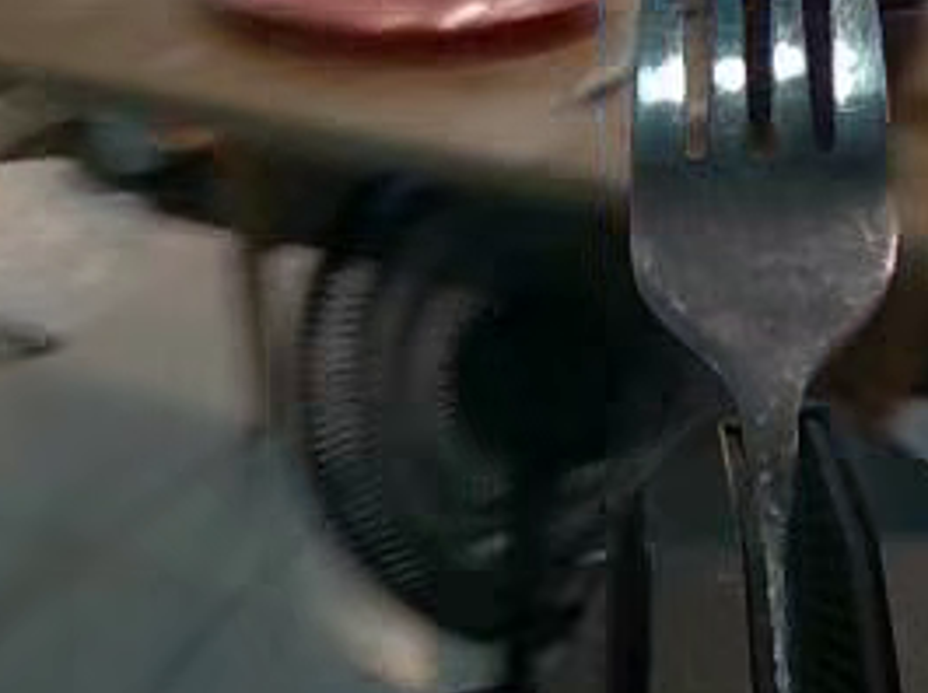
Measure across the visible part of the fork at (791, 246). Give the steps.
Real size ≈ 2.2 cm
Opposite edges: (632, 246), (894, 246)
Apparent size = 894 − 632 = 262 px
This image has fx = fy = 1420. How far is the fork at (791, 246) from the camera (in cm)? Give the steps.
Distance from the camera = focal length × real size / apparent size = 1420 × 2.2 / 262 = 11.9 cm
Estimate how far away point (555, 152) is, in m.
0.53
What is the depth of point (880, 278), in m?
0.12
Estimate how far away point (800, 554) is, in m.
0.09
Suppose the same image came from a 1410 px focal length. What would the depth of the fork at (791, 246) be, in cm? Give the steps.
Distance from the camera = focal length × real size / apparent size = 1410 × 2.2 / 262 = 11.8 cm
